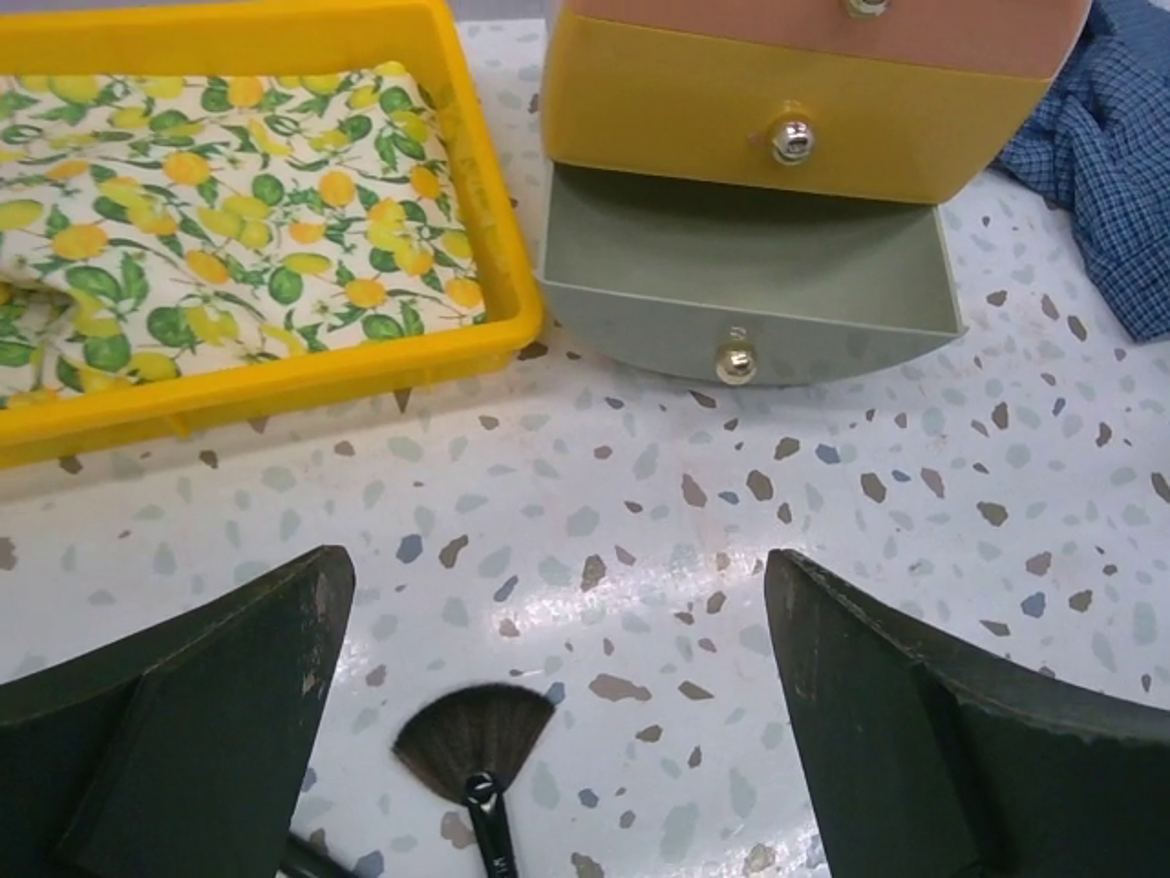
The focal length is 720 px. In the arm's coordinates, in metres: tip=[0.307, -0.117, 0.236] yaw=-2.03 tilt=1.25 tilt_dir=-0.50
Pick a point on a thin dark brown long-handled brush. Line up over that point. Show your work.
Thin dark brown long-handled brush: pixel (465, 745)
Spot straight below the gripper: (513, 672)
Gap right in the image ≈ -0.021 m
Gap up in the image ≈ -0.034 m
Image right, in the arm's axes = (cos(yaw), sin(yaw)) = (cos(-2.03), sin(-2.03)) = (-0.443, -0.896)
Image up, in the arm's axes = (-sin(yaw), cos(yaw)) = (0.896, -0.443)
Move = gap right × image right + gap up × image up = -0.021 × (-0.443, -0.896) + (-0.034) × (0.896, -0.443) = (-0.021, 0.034) m
New position = tip + move = (0.307, -0.117) + (-0.021, 0.034) = (0.286, -0.083) m
Length of the move = √((-0.021)² + 0.034²) = 0.040 m
Lined up before moving (within 0.02 m)? 0.040 ≥ 0.02, so no
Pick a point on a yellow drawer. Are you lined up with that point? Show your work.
Yellow drawer: pixel (640, 99)
Spot straight below the gripper: (513, 672)
Gap right in the image ≈ 0.039 m
Gap up in the image ≈ 0.229 m
Image right, in the arm's axes = (cos(yaw), sin(yaw)) = (cos(-2.03), sin(-2.03)) = (-0.443, -0.896)
Image up, in the arm's axes = (-sin(yaw), cos(yaw)) = (0.896, -0.443)
Move = gap right × image right + gap up × image up = 0.039 × (-0.443, -0.896) + 0.229 × (0.896, -0.443) = (0.188, -0.136) m
New position = tip + move = (0.307, -0.117) + (0.188, -0.136) = (0.495, -0.253) m
Length of the move = √(0.188² + (-0.136)²) = 0.232 m
Lined up (within 0.02 m)? 0.232 ≥ 0.02, so no
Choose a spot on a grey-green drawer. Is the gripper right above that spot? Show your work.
Grey-green drawer: pixel (704, 282)
Spot straight below the gripper: (513, 672)
Gap right in the image ≈ 0.104 m
Gap up in the image ≈ 0.227 m
Image right, in the arm's axes = (cos(yaw), sin(yaw)) = (cos(-2.03), sin(-2.03)) = (-0.443, -0.896)
Image up, in the arm's axes = (-sin(yaw), cos(yaw)) = (0.896, -0.443)
Move = gap right × image right + gap up × image up = 0.104 × (-0.443, -0.896) + 0.227 × (0.896, -0.443) = (0.157, -0.194) m
New position = tip + move = (0.307, -0.117) + (0.157, -0.194) = (0.464, -0.311) m
Length of the move = √(0.157² + (-0.194)²) = 0.250 m
Lined up (within 0.02 m)? 0.250 ≥ 0.02, so no
